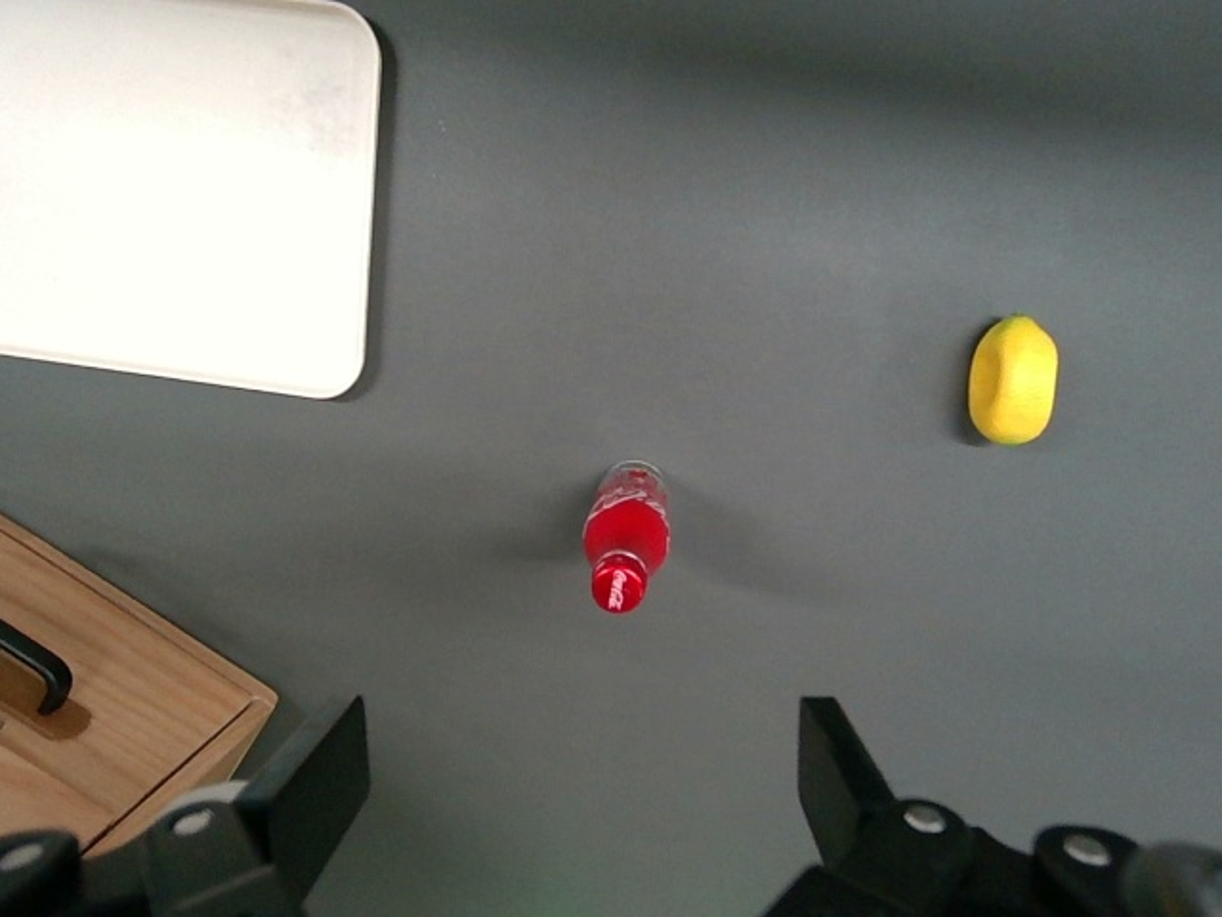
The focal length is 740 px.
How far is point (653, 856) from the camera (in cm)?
62.3
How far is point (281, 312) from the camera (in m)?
0.542
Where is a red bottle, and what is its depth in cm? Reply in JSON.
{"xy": [625, 535], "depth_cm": 40.8}
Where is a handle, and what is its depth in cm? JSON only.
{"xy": [27, 650], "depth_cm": 46.5}
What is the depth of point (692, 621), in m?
0.576
